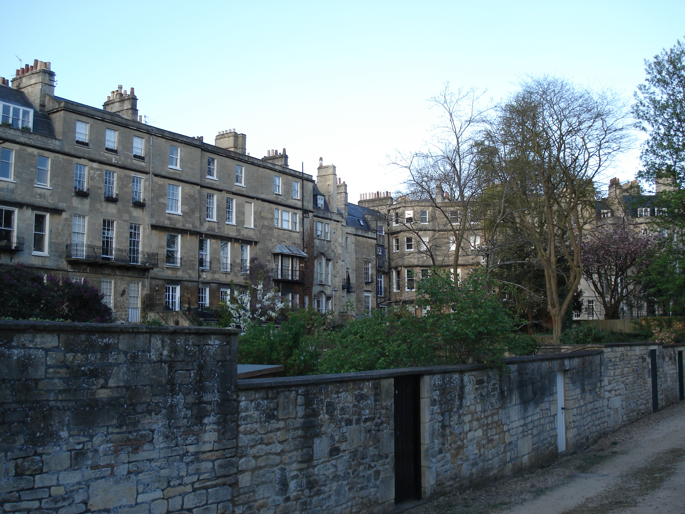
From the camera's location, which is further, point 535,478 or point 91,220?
point 91,220

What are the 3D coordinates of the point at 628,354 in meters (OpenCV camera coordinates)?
(9.78, 3.32, 21.09)

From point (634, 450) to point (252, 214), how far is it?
26.2m

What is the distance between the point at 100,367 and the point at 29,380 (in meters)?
0.69

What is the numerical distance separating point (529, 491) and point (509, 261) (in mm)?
9134

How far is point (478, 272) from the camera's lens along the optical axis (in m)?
13.2

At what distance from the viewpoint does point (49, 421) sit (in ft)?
20.1

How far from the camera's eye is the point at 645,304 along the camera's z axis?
48.2 m

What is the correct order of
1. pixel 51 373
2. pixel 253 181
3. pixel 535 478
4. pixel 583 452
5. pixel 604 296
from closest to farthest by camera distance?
pixel 51 373, pixel 535 478, pixel 583 452, pixel 253 181, pixel 604 296

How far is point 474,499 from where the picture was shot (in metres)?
11.3

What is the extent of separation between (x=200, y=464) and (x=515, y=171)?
1807cm

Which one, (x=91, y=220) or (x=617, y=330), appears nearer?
(x=91, y=220)

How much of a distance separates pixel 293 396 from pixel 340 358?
4.85 metres

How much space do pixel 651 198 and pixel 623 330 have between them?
36.5 ft

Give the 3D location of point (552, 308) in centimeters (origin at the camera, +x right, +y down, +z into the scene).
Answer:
(886, 219, 2606)

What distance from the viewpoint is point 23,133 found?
2692cm

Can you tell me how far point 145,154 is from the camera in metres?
31.8

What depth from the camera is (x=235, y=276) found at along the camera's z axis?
36.0 metres

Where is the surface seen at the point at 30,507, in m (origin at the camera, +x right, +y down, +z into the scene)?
(-3.00, 2.40, 5.92)

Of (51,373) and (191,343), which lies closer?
(51,373)

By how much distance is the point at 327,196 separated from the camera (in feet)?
151

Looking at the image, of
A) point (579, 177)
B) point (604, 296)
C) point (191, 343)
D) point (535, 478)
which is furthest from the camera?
point (604, 296)

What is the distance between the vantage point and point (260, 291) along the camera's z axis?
114ft
